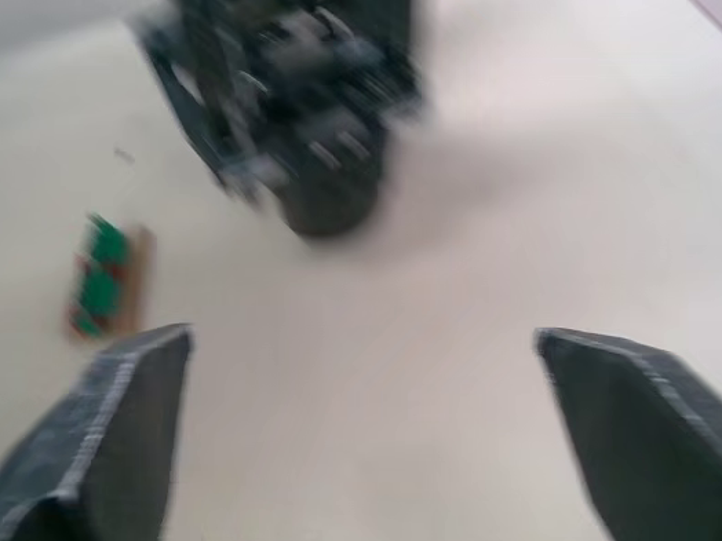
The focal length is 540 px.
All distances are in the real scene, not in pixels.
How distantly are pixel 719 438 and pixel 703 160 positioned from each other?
7.78 inches

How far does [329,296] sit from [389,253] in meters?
0.029

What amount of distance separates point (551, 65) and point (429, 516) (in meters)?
0.204

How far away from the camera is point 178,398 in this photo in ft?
0.299

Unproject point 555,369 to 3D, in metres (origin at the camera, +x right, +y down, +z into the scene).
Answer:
(0.035, 0.018, 0.098)

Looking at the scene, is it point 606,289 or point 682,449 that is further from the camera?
point 606,289

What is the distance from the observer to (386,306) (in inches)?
7.87

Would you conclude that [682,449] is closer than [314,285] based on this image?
Yes

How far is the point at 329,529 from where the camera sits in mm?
165

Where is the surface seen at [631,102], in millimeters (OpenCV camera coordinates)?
(119, -74, 243)

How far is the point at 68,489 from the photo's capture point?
0.056m

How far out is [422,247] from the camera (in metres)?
0.211

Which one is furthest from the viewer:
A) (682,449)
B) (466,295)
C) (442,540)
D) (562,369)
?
(466,295)

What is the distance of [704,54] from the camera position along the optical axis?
25.3 centimetres

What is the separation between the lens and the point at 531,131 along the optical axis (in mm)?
236

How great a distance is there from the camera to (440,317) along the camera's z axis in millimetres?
197

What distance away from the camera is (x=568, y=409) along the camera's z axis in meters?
0.092

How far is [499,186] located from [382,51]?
0.084m

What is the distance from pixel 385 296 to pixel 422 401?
4.1 cm

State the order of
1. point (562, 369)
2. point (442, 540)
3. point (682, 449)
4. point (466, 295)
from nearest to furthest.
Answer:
point (682, 449) → point (562, 369) → point (442, 540) → point (466, 295)

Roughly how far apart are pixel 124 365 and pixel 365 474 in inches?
4.55

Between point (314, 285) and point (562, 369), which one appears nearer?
point (562, 369)

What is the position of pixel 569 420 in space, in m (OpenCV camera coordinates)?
(0.035, 0.025, 0.091)
